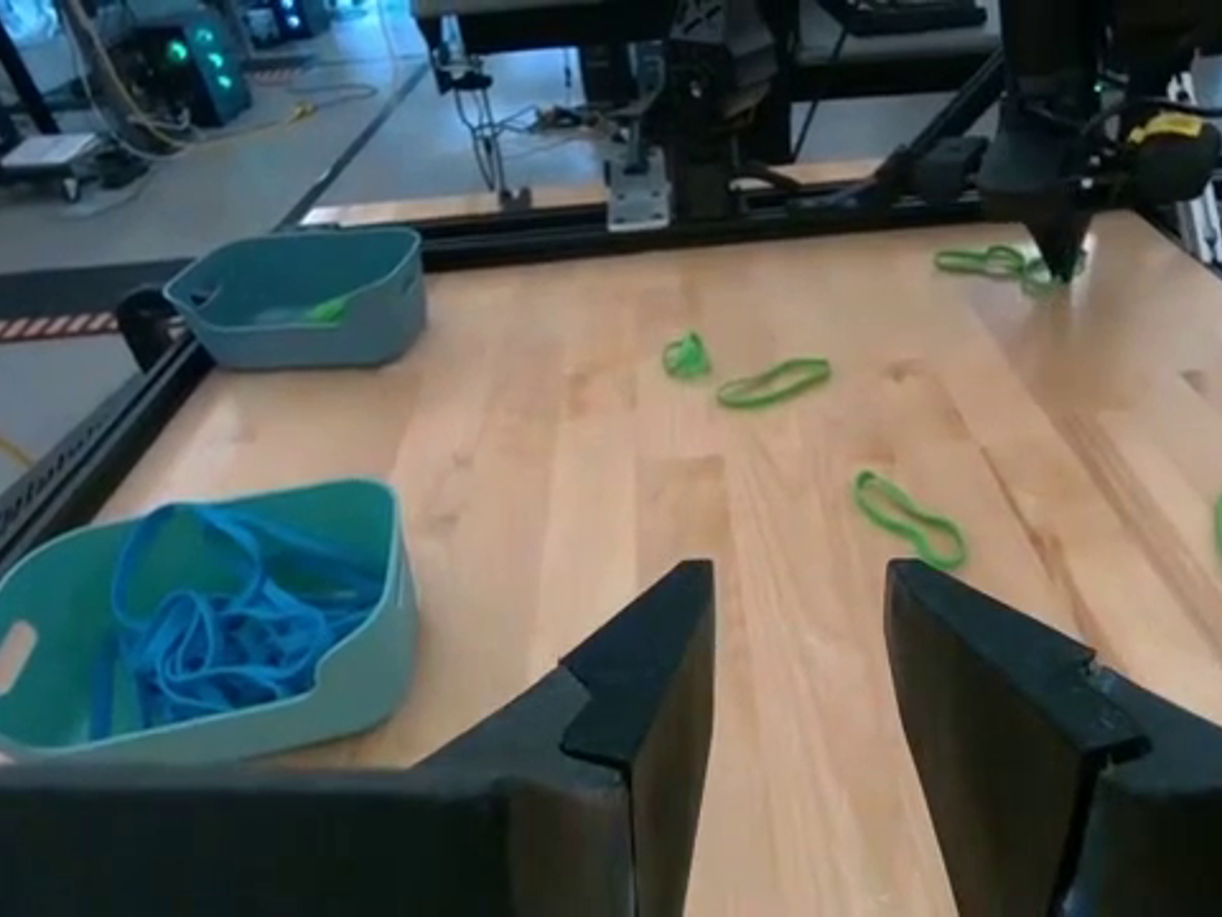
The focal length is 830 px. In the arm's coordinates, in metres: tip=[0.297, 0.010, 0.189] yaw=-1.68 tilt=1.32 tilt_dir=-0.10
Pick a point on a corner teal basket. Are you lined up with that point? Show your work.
Corner teal basket: at (29, 722)
Where the gripper would land if it went straight down: below the picture
Error right in the picture: about -0.289 m
Error up in the picture: about 0.121 m
Picture right, in the arm's axes = (cos(yaw), sin(yaw)) = (cos(-1.68), sin(-1.68)) = (-0.109, -0.994)
Picture up, in the arm's axes = (-sin(yaw), cos(yaw)) = (0.994, -0.109)
Move = error right * picture right + error up * picture up = -0.289 * (-0.109, -0.994) + 0.121 * (0.994, -0.109) = (0.152, 0.274) m
Target = tip + move = (0.297, 0.010) + (0.152, 0.274) = (0.449, 0.284) m
Distance to move = sqrt(0.152^2 + 0.274^2) = 0.313 m
Lined up (within 0.02 m)? 0.313 >= 0.02, so no
